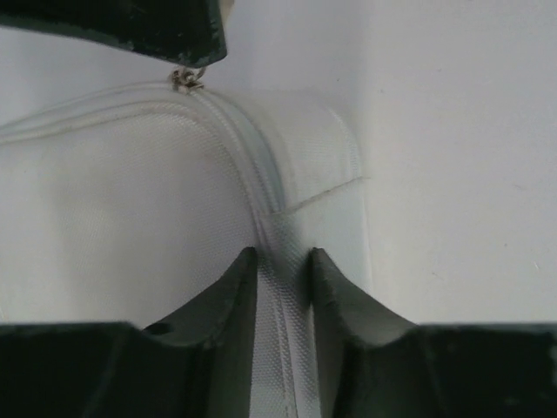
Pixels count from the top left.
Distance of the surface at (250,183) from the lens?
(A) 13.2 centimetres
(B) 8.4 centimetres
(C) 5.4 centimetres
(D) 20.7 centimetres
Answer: (A) 13.2 centimetres
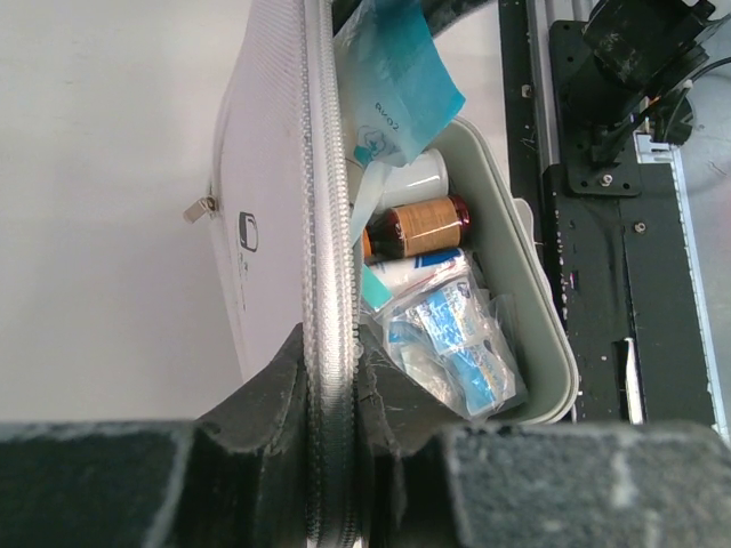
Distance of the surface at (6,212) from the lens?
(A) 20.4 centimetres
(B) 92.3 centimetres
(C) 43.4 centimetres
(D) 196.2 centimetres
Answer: (C) 43.4 centimetres
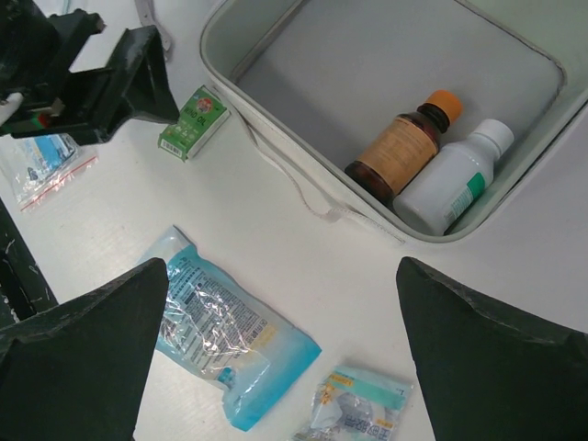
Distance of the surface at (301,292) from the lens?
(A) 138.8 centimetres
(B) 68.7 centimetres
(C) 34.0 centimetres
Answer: (C) 34.0 centimetres
